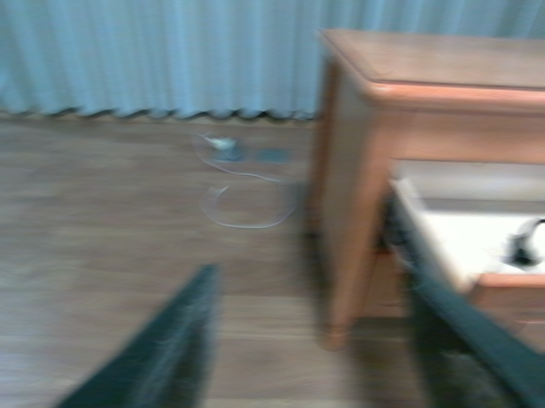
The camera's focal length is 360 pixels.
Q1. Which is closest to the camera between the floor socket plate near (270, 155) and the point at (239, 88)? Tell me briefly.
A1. the floor socket plate near (270, 155)

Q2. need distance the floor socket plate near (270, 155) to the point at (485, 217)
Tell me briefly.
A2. approx 96.0 cm

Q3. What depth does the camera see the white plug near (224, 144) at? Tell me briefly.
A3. Depth: 140.5 cm.

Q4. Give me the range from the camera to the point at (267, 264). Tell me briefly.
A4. Estimated at 88.3 cm.

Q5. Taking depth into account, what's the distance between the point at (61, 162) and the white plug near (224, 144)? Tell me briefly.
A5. About 60.3 cm.

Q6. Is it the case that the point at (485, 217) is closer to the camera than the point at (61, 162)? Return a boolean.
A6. true

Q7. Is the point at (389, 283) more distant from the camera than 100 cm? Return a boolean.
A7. false

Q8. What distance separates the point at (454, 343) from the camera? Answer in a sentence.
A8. The point at (454, 343) sits about 7.2 cm away.

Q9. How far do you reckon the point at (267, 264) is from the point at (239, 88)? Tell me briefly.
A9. About 101.8 cm.

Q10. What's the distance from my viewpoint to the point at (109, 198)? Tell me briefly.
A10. About 110.5 cm.

